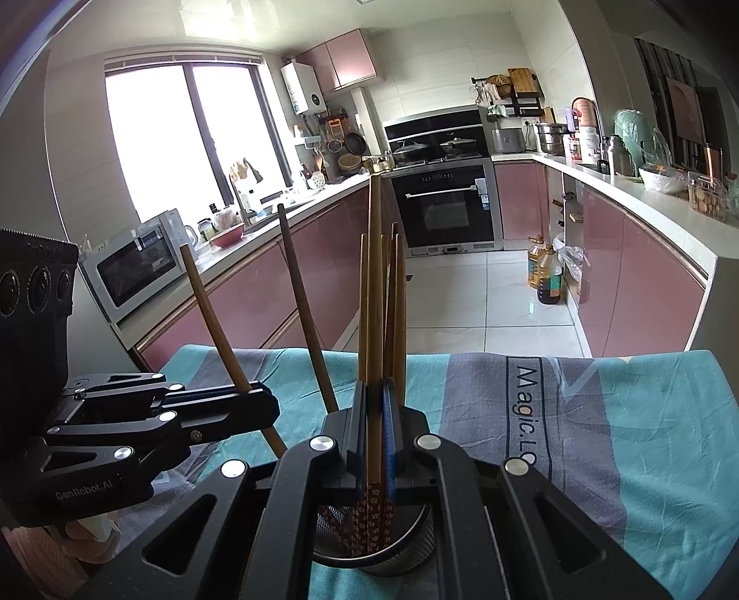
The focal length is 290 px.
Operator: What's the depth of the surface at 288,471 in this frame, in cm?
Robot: 6.6 centimeters, roughly.
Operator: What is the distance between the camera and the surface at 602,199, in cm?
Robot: I'd estimate 65.6 centimeters.
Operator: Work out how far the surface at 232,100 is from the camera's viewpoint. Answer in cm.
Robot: Somewhere near 149.2 centimeters.
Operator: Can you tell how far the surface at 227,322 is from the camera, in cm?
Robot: The surface at 227,322 sits about 88.6 centimeters away.
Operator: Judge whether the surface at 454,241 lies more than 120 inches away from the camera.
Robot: no
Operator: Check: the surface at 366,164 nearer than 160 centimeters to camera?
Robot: no
